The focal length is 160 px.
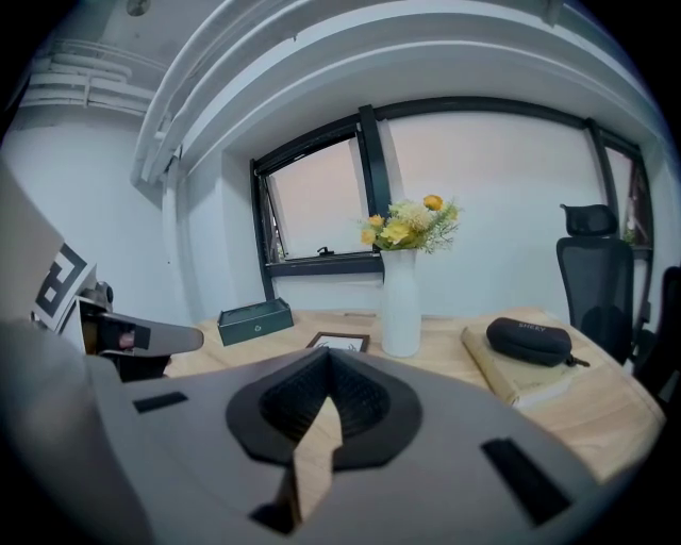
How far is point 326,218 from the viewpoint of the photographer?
1.07 metres

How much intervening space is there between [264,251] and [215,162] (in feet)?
2.50

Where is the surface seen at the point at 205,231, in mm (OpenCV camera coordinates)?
(-982, -312, 1006)

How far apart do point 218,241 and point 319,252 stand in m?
0.70

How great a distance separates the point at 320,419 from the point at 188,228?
1787 mm

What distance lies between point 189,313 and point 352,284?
1754 mm

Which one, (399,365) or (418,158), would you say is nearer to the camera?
(399,365)

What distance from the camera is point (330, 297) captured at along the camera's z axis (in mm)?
1054

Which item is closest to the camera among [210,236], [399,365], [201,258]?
[399,365]

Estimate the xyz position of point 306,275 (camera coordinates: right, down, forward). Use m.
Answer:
(-0.188, 0.016, 1.037)

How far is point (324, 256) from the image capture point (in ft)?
3.57

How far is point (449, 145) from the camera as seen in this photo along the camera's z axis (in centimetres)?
61.5

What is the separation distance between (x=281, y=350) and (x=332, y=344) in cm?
14.2

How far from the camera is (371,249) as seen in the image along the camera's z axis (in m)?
0.99

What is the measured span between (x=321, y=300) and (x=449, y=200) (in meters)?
0.97

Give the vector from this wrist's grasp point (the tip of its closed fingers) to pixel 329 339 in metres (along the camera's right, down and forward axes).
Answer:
(-0.010, 0.128, 0.314)

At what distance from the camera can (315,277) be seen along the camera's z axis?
1.07m

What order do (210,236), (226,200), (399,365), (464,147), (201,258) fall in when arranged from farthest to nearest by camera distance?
(201,258) > (210,236) > (226,200) > (464,147) > (399,365)

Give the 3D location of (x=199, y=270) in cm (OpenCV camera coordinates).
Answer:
(-119.0, -1.6, 116.2)

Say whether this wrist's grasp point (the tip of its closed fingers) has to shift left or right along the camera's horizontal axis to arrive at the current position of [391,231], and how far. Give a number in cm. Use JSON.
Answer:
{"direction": "right", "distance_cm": 11.3}

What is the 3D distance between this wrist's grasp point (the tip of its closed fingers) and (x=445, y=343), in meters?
0.37

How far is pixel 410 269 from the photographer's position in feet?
0.98

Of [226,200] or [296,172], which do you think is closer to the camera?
[226,200]

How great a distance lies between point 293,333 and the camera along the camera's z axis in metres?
0.49

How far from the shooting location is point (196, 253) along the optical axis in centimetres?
114.8

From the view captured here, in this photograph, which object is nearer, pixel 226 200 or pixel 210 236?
pixel 226 200

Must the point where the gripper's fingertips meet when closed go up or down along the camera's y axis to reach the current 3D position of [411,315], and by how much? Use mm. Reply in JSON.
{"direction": "down", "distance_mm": 34}
